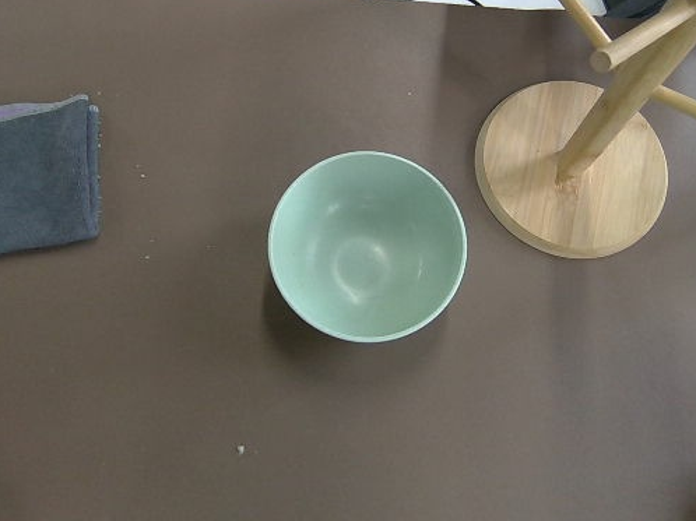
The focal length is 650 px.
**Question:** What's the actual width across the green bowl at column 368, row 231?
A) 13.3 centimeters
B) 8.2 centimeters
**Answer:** A

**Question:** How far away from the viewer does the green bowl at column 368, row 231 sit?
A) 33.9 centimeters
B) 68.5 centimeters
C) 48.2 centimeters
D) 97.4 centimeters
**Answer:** C

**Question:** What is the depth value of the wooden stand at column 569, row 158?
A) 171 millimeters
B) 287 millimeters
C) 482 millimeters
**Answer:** C

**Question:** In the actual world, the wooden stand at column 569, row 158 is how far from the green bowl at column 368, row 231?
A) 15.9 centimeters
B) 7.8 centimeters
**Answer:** A

